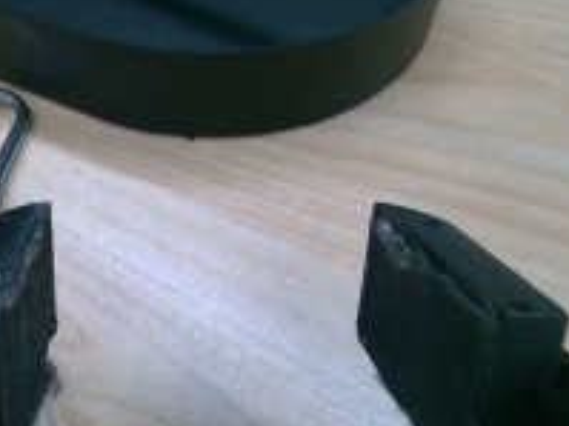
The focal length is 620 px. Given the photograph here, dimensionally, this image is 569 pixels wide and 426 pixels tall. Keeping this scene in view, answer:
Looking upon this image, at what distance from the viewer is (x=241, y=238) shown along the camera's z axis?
0.156 metres

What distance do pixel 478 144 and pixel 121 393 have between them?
119 millimetres

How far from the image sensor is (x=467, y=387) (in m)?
0.077

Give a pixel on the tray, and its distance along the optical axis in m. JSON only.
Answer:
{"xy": [127, 72], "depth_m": 0.158}

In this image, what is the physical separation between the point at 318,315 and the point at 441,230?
0.188ft

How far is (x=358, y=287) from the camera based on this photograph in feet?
0.498

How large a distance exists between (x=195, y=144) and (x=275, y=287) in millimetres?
50

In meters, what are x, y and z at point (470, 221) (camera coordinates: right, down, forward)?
(0.045, 0.002, 0.168)

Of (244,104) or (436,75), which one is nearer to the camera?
(244,104)

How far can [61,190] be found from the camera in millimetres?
159

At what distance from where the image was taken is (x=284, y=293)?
5.84 inches

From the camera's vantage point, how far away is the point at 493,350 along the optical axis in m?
0.074

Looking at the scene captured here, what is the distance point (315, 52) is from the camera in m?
0.160

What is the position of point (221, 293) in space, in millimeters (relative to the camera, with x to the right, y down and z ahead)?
(-15, 19, 146)

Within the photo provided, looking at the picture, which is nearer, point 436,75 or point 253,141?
point 253,141

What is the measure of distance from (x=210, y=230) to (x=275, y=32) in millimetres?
79

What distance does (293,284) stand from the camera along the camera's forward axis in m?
0.150

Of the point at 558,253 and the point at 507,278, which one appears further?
the point at 558,253
